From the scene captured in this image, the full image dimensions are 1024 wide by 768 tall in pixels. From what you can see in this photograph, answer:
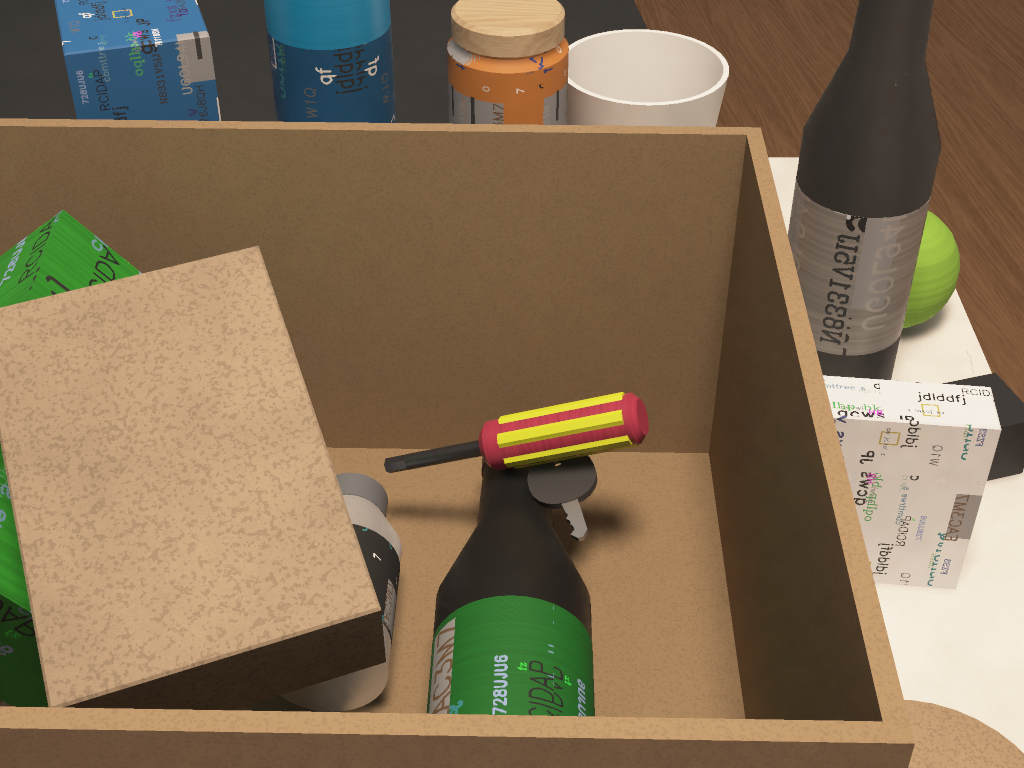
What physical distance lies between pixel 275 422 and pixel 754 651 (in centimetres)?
20.8

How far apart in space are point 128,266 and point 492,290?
0.500ft

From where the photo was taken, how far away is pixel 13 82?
3.186ft

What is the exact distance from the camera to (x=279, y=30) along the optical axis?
28.69 inches

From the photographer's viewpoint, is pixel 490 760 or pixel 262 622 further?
pixel 262 622

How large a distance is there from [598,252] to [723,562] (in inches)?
5.64

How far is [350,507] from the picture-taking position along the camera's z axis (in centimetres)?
56.6

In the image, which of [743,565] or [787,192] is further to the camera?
[787,192]

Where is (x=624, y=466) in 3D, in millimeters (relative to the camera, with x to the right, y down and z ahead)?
(52, 38, 655)

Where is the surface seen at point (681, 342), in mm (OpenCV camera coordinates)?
(75, -18, 623)

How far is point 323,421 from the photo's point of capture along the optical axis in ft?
2.149

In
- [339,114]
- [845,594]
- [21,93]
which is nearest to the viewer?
[845,594]

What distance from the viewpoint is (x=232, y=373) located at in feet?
1.418

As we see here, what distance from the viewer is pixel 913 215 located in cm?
62.1

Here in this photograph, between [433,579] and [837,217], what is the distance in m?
0.236

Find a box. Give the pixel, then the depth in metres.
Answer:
(915, 471), 0.561 metres

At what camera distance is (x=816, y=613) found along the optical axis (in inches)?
16.21

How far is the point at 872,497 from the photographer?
22.50 inches
